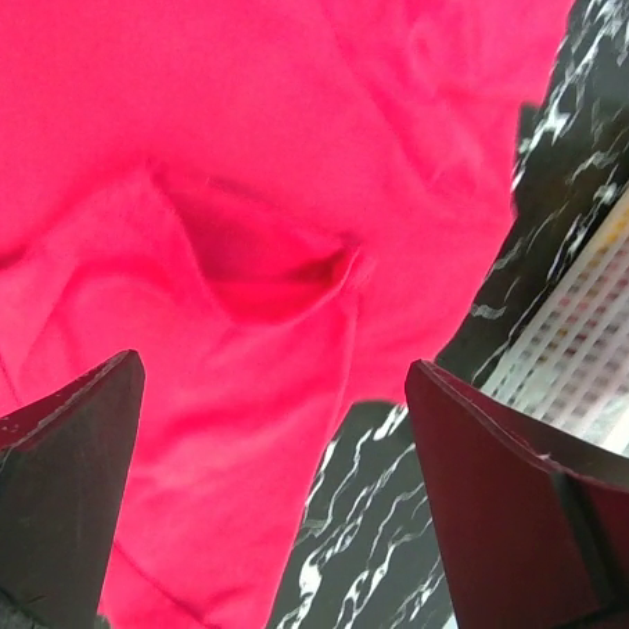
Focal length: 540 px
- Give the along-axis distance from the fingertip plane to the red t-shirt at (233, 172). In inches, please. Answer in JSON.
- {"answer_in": 4.5}
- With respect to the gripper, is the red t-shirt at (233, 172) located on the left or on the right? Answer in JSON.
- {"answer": "left"}
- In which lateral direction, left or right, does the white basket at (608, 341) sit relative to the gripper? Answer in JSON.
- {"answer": "right"}
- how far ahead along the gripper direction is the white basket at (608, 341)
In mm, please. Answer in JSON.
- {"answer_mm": 95}
